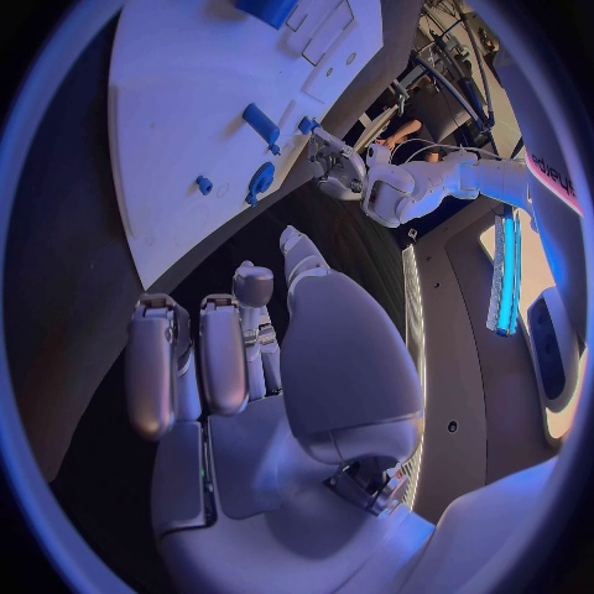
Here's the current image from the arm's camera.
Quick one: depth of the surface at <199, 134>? 95 millimetres, roughly.
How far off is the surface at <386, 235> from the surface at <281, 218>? That's roughly 1986 millimetres.
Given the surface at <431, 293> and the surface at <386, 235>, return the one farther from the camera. I think the surface at <386, 235>.
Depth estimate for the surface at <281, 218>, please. Close to 868 millimetres.
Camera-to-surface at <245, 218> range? I'd estimate 398 millimetres.
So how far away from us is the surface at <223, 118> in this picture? It's 101 millimetres away.
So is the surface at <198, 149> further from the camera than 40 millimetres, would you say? Yes.
